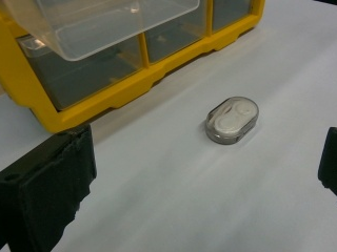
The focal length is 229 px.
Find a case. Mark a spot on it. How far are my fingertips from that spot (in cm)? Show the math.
Where the fingertips would meet: at (204, 141), depth: about 11.4 cm
Case: at (232, 120), depth: about 23.6 cm
Forward = object depth - fingertip depth = 23.6 - 11.4 = 12.2 cm
Right of the fingertips: about 3.9 cm
Down from the fingertips: about -1.4 cm
Straight-line distance = sqrt(forward^2 + right^2 + down^2) = sqrt(12.2^2 + 3.9^2 + (-1.4)^2) = 12.9 cm
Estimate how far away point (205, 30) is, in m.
0.345
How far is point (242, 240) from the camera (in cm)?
17.1
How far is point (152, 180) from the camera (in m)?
0.208
